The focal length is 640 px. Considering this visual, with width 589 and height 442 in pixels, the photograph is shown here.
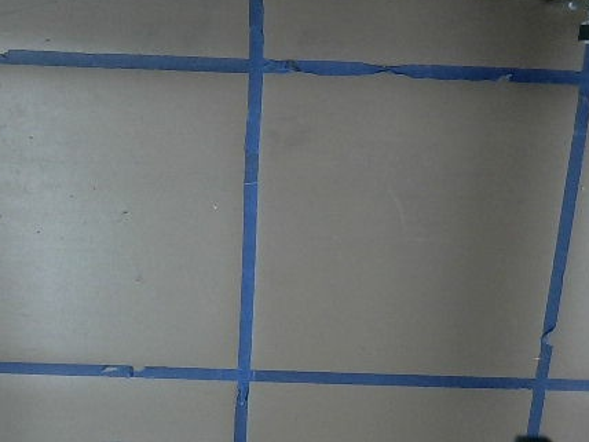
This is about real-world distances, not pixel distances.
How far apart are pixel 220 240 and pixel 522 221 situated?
0.748 ft

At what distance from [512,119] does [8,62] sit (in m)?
0.36

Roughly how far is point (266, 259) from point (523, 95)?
0.22 m

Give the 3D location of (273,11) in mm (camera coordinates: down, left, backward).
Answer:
(-146, 15, -443)

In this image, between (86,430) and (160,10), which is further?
(86,430)

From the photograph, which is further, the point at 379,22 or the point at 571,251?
the point at 571,251

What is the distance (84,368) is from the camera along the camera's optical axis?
0.50 meters

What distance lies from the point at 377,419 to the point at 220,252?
0.19 m

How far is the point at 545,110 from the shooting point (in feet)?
1.54

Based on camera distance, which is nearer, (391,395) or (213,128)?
(213,128)

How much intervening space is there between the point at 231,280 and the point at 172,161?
0.10m

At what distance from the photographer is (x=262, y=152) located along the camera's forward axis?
465 millimetres

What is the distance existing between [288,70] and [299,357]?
0.725ft

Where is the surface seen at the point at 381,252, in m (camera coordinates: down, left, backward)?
(0.024, -0.066, -0.488)

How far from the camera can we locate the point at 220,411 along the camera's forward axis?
513 mm

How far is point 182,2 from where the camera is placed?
43.9cm

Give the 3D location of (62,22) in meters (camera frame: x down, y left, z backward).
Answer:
(-0.138, 0.162, -0.438)

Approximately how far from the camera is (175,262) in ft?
1.58

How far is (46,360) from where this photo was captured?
0.50 meters

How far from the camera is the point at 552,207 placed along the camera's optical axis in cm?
48.6

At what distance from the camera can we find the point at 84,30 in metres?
0.44
